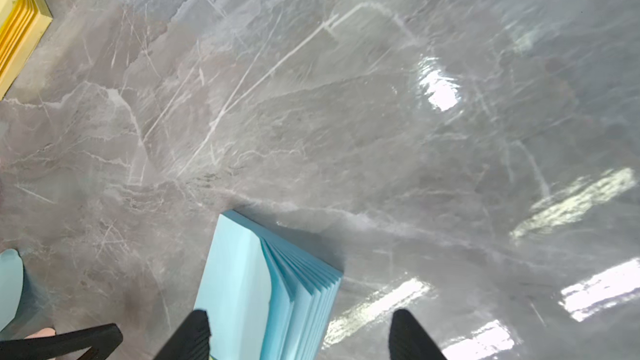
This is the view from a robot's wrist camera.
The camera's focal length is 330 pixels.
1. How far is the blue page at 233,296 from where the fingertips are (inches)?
4.1 in
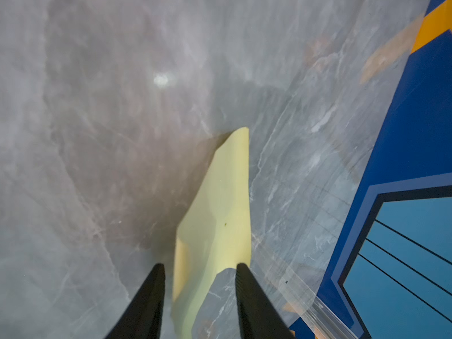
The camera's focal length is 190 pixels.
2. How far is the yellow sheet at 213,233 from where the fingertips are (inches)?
1.1 in
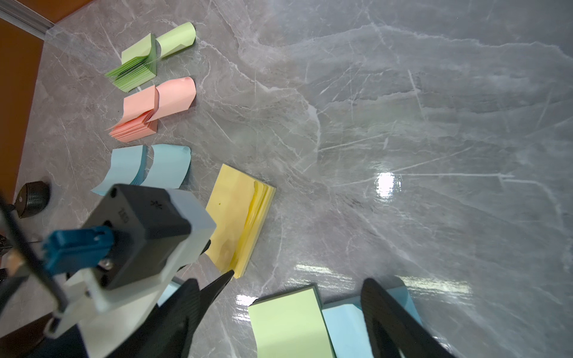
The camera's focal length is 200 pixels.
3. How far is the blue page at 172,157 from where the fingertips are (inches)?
10.5 in
